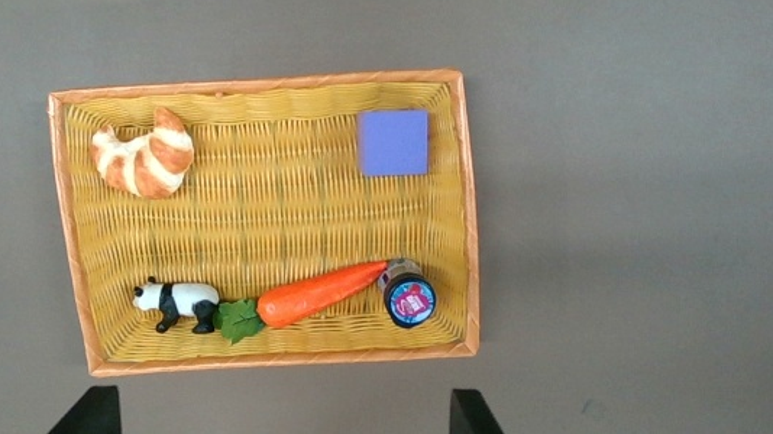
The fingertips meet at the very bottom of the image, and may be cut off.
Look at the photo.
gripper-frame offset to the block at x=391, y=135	8 cm to the right, 10 cm up, 38 cm forward.
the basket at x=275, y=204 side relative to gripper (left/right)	Left.
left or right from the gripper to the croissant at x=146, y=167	Left.
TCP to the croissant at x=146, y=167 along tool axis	39 cm.
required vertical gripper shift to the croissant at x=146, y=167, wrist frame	7 cm up.
